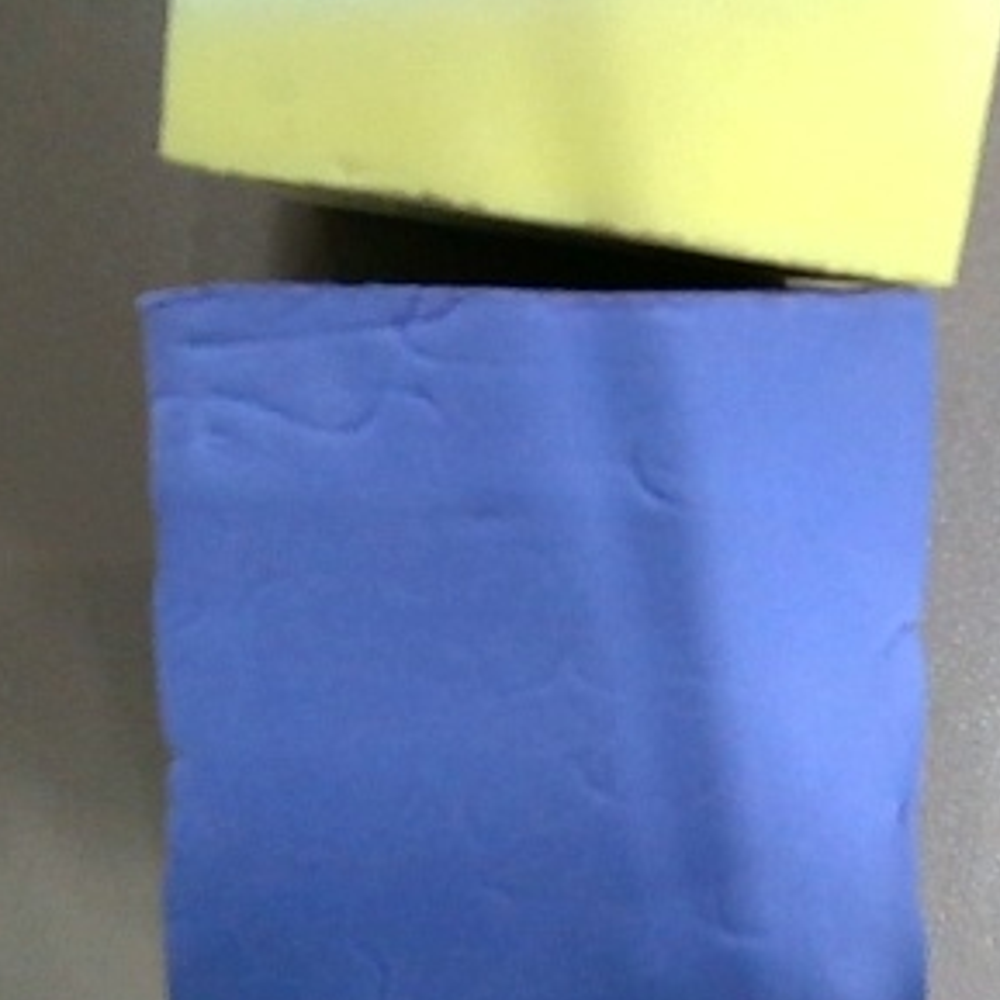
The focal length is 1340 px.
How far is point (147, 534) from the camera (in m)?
0.161
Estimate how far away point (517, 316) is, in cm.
9.4
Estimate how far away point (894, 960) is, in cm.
10.2
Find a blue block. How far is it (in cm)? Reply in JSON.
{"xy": [544, 669], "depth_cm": 9.7}
